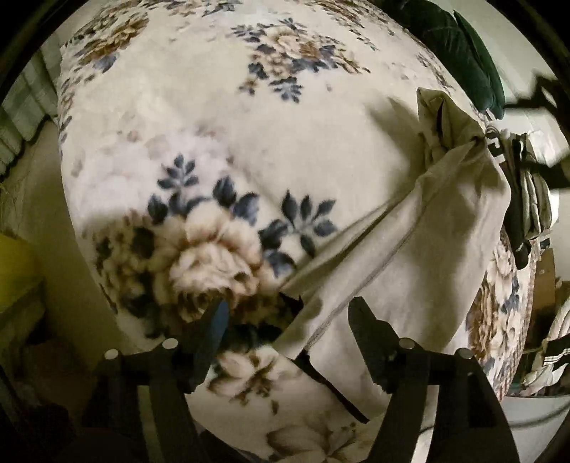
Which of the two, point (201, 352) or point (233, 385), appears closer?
point (201, 352)

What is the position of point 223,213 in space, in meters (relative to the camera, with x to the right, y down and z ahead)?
(-0.049, -0.022, 0.165)

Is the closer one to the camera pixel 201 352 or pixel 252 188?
pixel 201 352

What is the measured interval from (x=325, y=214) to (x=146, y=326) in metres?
0.165

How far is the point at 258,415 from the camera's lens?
0.137 m

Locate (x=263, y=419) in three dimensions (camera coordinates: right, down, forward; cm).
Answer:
(-1.9, 14.8, 13.7)

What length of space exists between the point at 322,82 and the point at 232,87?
9.9 centimetres

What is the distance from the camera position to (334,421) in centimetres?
15.0

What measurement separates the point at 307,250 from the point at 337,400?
0.463 feet

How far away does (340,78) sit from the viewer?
0.670 feet

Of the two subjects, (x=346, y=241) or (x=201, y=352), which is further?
(x=346, y=241)

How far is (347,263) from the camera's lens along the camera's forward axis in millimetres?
155

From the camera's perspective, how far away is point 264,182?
17.3 centimetres

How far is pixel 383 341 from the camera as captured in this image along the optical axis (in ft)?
0.245

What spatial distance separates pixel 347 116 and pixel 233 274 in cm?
18.5

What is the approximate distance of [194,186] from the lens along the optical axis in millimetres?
163

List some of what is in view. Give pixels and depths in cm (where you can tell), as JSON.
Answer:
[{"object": "beige garment", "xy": [410, 249]}, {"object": "blanket", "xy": [249, 125], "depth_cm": 17.4}]

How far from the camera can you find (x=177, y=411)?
42 millimetres
